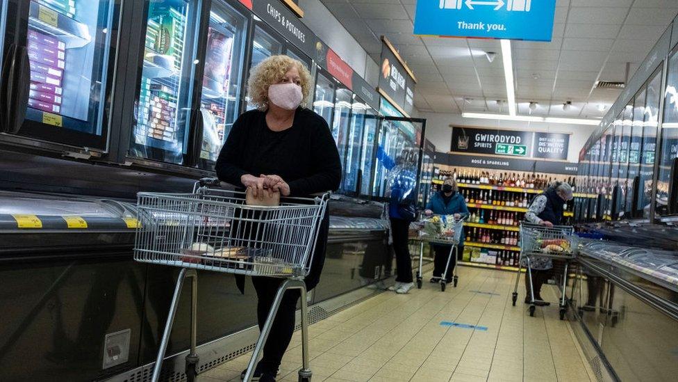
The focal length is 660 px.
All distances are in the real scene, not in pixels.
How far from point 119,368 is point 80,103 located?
1.21 meters

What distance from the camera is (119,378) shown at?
2.84 metres

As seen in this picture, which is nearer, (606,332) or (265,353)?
(265,353)

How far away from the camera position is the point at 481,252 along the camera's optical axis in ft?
53.8

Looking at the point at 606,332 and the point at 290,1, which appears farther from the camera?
the point at 290,1

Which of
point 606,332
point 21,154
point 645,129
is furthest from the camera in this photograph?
point 645,129

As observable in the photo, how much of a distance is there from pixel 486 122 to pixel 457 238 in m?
9.91

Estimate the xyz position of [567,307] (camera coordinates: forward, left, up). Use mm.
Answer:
(7609, -2658, -1347)

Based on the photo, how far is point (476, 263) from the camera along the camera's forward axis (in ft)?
53.5

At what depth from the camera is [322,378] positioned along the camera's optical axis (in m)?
3.80

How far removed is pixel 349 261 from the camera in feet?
22.2

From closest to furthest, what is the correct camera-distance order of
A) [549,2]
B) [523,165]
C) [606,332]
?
[606,332] < [549,2] < [523,165]

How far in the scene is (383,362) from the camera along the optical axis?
4348mm

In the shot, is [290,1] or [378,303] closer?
[290,1]

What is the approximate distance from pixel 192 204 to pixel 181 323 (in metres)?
0.95

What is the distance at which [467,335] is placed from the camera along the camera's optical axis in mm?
5707

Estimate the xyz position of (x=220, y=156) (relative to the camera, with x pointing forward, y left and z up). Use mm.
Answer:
(3117, 563, 162)

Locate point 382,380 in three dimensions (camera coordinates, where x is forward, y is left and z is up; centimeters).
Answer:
(387, -26, -112)

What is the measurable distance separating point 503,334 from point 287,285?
3805mm

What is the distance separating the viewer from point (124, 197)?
3.60 metres

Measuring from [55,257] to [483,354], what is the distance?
3462 millimetres

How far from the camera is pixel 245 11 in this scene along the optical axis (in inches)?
178

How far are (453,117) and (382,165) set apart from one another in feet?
31.9
